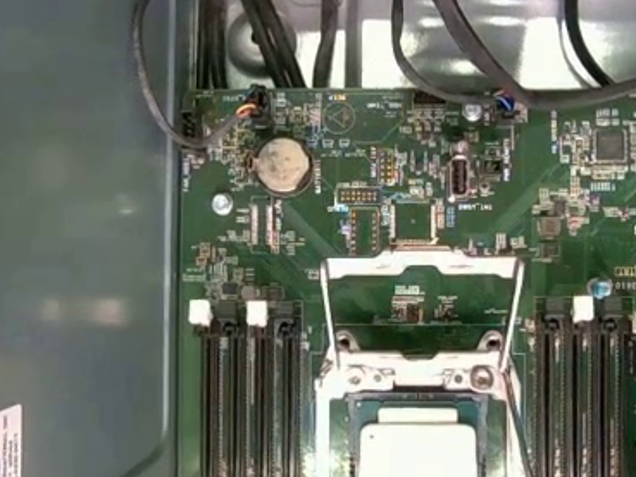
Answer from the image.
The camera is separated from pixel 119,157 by 9 in.
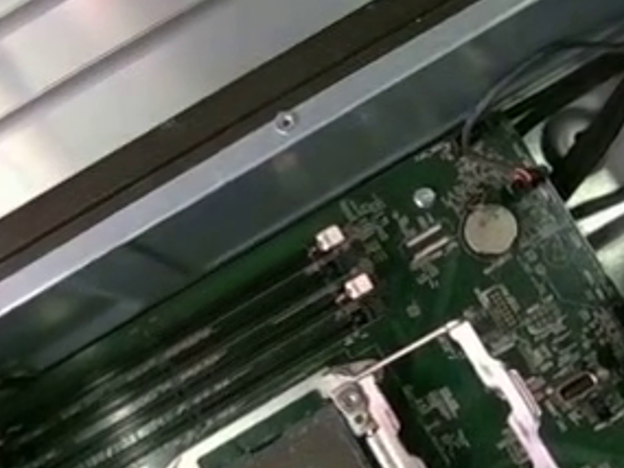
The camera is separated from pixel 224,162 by 7 in.
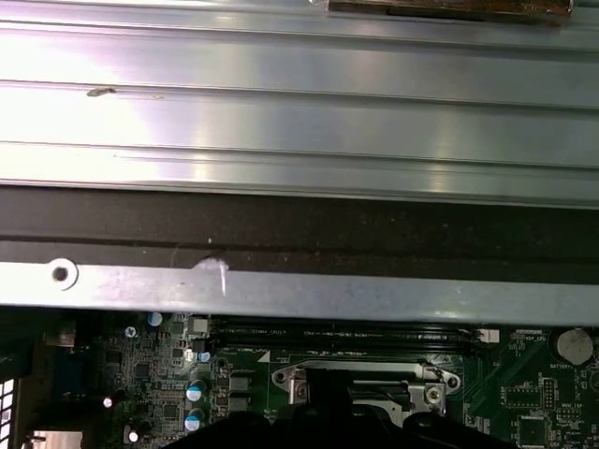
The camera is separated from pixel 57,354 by 7 in.
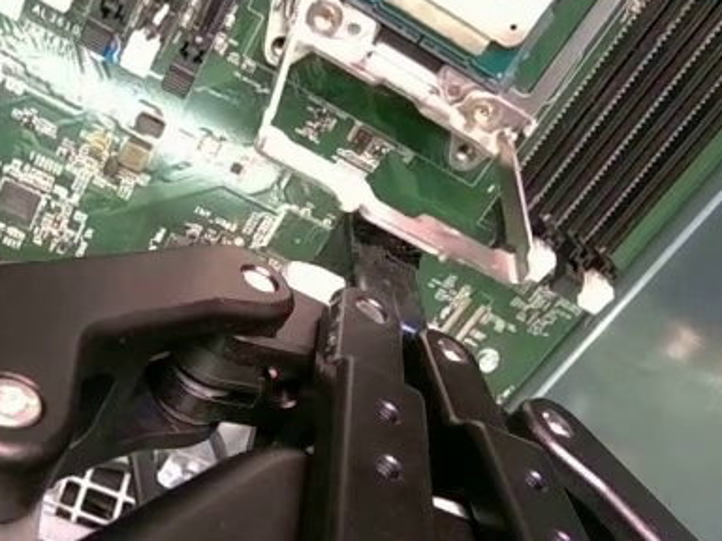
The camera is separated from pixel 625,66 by 8 in.
